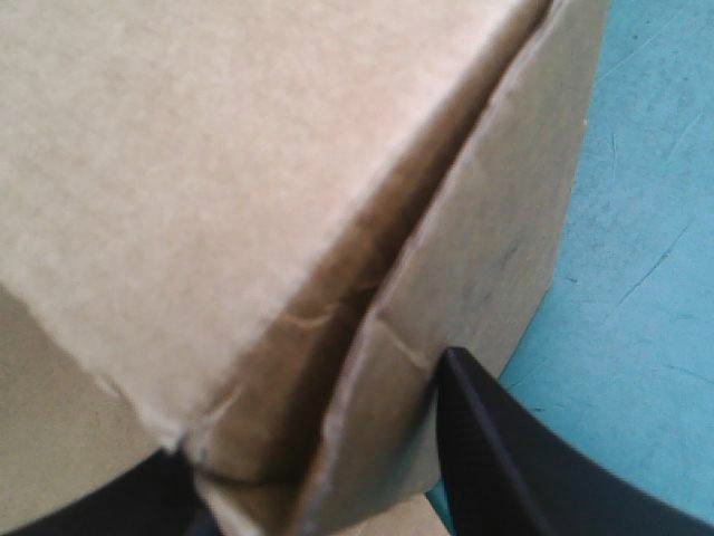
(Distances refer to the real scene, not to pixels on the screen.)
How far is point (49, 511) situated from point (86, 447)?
34 mm

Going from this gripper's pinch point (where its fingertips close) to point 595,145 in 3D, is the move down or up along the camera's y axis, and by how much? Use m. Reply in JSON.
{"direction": "up", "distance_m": 0.076}

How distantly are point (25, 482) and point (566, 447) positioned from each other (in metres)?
0.293

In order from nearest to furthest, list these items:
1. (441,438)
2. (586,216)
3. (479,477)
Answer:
(479,477)
(441,438)
(586,216)

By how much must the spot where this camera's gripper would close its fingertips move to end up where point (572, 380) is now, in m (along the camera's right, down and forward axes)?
(0.087, 0.024, 0.103)

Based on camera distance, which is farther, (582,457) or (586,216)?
(586,216)

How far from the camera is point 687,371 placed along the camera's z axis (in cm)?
21.6

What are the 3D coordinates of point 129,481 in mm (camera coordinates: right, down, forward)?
(-29, 31, 71)

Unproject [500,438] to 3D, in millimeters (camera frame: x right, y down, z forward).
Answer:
(22, 29, 83)

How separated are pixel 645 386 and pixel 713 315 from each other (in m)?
0.039

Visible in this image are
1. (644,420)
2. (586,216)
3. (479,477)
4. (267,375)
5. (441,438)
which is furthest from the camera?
(586,216)

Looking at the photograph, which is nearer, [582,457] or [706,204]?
[582,457]

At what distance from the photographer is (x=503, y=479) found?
7.4 centimetres

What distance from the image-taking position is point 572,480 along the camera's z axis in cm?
7.1

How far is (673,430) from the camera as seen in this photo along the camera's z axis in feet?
0.695

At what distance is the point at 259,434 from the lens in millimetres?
68

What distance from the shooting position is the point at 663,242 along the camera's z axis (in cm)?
23.2

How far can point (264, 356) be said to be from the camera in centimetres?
6.6

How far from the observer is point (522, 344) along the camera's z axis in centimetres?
23.4

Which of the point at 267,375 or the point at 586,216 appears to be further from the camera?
the point at 586,216

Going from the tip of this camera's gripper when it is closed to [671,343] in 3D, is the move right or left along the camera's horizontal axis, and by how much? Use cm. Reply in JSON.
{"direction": "right", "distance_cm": 12.4}

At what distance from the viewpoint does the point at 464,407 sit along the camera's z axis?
0.315 ft

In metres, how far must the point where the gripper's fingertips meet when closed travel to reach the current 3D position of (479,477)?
0.040

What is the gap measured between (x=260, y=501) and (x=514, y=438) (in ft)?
0.124

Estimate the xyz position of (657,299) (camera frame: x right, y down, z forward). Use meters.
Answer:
(0.123, 0.023, 0.226)

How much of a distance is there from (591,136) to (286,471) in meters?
0.227
